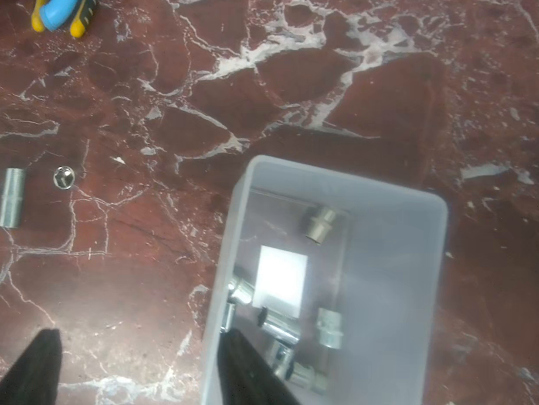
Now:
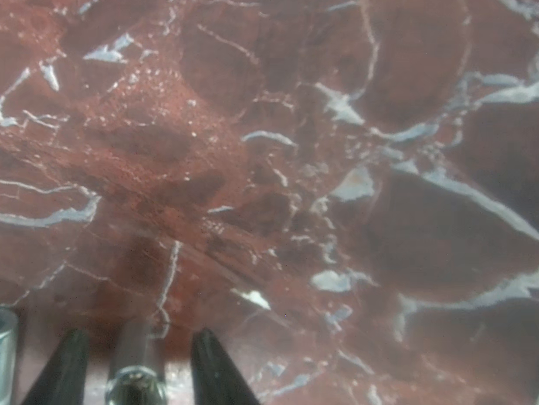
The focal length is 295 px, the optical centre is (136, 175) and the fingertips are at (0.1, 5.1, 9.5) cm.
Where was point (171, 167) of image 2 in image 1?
[85, 111]
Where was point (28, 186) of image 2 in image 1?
[32, 122]
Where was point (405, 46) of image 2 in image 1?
[168, 63]
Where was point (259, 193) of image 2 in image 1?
[118, 119]
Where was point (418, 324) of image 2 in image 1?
[184, 166]
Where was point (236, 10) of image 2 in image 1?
[107, 55]
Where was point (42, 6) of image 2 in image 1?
[40, 59]
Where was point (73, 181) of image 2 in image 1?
[49, 119]
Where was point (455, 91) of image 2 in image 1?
[187, 77]
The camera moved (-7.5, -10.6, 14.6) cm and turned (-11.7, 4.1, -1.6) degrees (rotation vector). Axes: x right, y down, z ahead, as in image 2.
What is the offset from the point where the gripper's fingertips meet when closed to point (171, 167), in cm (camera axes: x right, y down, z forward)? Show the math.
Same point in image 1: (85, 111)
Lens distortion: small, but non-square pixels can throw off triangulation
Depth by eye ≈ 10.2 cm
Right of the camera = (x − centre x) × depth ÷ focal length = (171 − 136) × 10.2 ÷ 295 = 1.2 cm
Down from the camera = (y − centre y) × depth ÷ focal length = (167 − 175) × 10.2 ÷ 295 = -0.3 cm
Offset = (right, down, depth) − fingertips = (1.2, -0.3, 10.2) − (0.1, 5.1, 9.5) = (1.1, -5.4, 0.7) cm
Would the fingertips close on that exact spot? no
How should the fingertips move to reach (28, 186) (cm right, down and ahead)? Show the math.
Same point in image 1: (32, 122)
Lens distortion: small
Corrected for the turn = (32, 122) rotated by (11.7, -4.1, 1.6) degrees = (3, 50)
Parallax in y = 50 − 186 = -136 px
Pixels from centre = 50 − 175 = -125 px
Depth = (focal length × move down − pixels from centre × move ahead) ÷ parallax = (295 × (-10.6) − (-125) × 14.6) ÷ (-136) = (-3127 − (-1825)) ÷ (-136) = -1302 ÷ (-136) = 9.6 cm
Right of the camera = (x − centre x) × depth ÷ focal length = (28 − 136) × 9.6 ÷ 295 = -3.5 cm
Down from the camera = (y − centre y) × depth ÷ focal length = (186 − 175) × 9.6 ÷ 295 = 0.4 cm
Offset = (right, down, depth) − fingertips = (-3.5, 0.4, 9.6) − (0.1, 5.1, 9.5) = (-3.6, -4.7, 0.1) cm
Would the fingertips close on that exact spot? no
